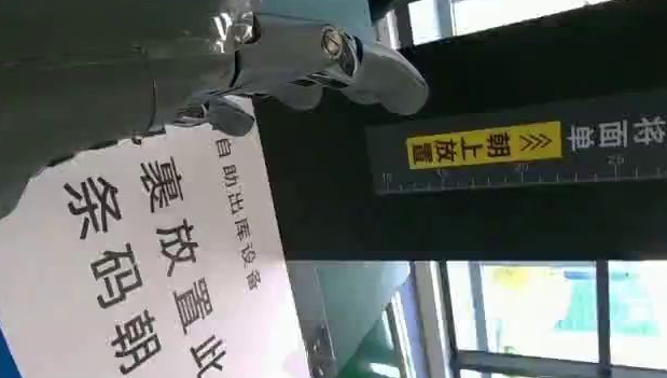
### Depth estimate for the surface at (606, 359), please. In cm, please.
The camera is 281.5 centimetres from the surface at (606, 359).

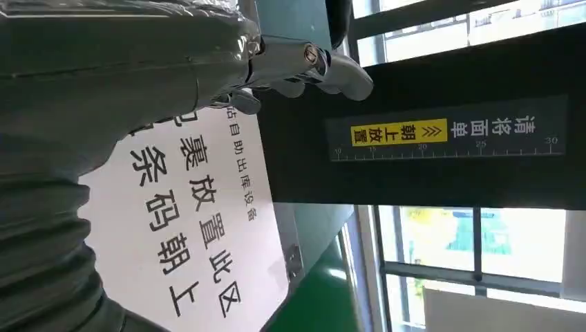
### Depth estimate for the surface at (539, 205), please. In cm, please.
The camera is 24.0 centimetres from the surface at (539, 205).

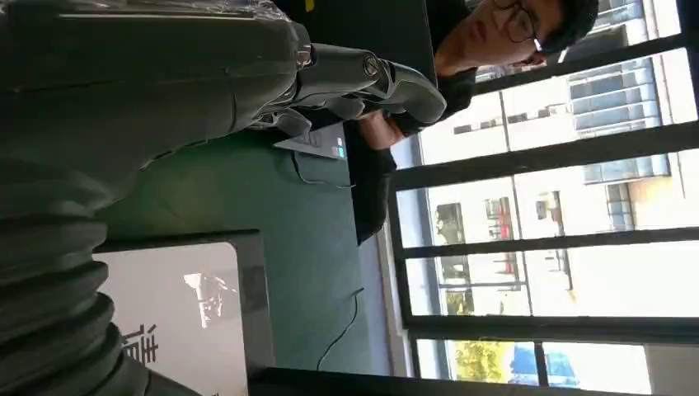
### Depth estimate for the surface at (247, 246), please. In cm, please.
The camera is 38.9 centimetres from the surface at (247, 246).

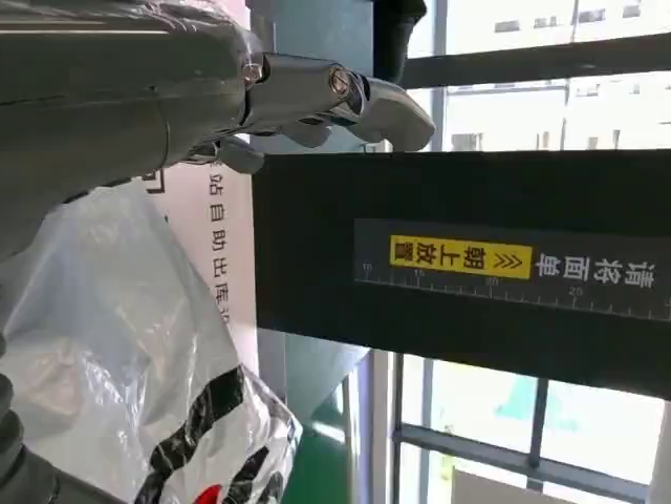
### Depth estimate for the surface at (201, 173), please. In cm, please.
The camera is 29.8 centimetres from the surface at (201, 173).

